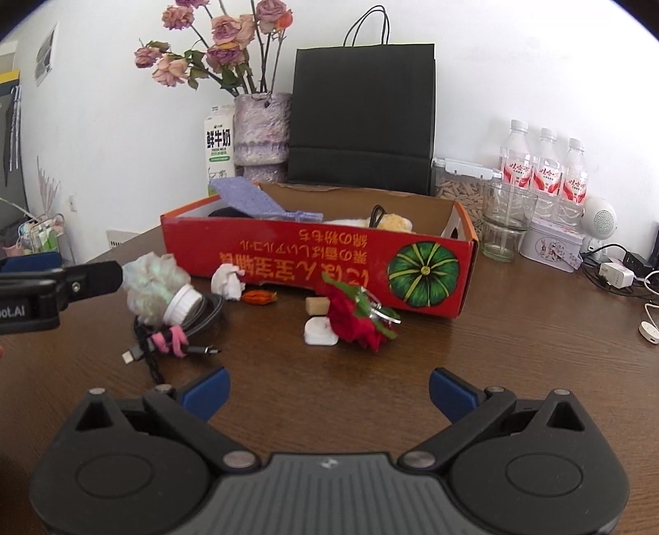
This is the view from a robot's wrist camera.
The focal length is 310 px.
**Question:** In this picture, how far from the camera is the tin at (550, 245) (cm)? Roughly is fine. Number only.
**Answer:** 39

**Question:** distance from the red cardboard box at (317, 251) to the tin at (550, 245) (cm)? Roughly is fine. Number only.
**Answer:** 39

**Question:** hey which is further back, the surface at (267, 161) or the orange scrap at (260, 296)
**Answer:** surface at (267, 161)

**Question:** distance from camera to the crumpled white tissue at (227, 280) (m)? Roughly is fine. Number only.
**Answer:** 0.28

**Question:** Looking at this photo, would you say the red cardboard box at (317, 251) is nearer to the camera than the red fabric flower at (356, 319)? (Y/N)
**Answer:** N

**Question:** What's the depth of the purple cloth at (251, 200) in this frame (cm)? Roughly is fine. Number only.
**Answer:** 35

